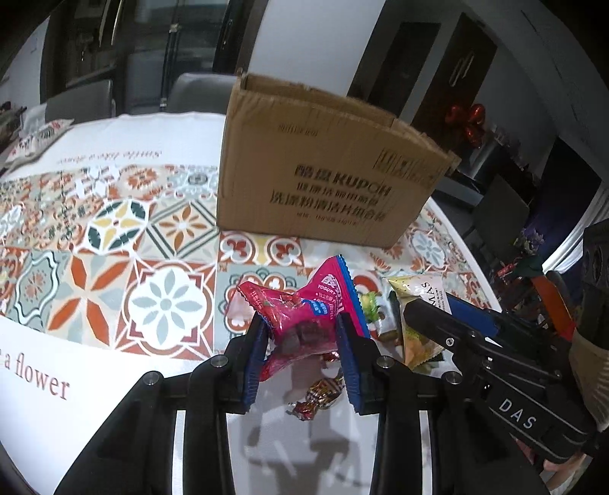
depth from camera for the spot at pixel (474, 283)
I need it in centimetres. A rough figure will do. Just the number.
33
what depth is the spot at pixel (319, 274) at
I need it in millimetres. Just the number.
138
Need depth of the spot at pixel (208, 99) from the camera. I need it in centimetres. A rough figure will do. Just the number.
50
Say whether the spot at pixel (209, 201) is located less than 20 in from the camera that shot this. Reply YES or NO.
YES
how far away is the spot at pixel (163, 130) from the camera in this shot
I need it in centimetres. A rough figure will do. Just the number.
39
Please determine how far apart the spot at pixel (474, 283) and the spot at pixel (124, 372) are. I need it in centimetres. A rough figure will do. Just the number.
50
